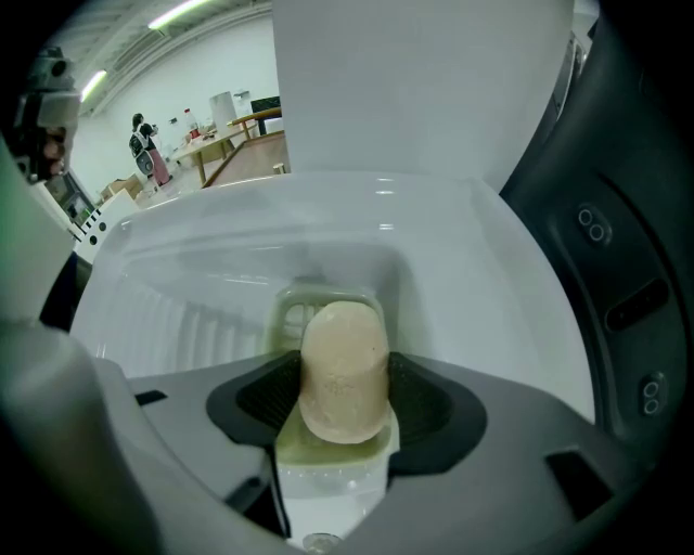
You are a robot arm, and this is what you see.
The surface at 450,345 sits 77 millimetres from the camera.
The z-distance from the camera to the surface at 485,321 is 76 millimetres.
The surface at 309,414 is at a depth of 79 millimetres.
The camera is separated from the surface at 375,372 by 81 millimetres.
From the surface at 360,412 to the surface at 450,345 it is 62 millimetres.
The estimated distance from the surface at 369,381 to the surface at 375,372 is 6 millimetres.
The distance from the surface at 346,426 to the surface at 309,414 is 23 millimetres.
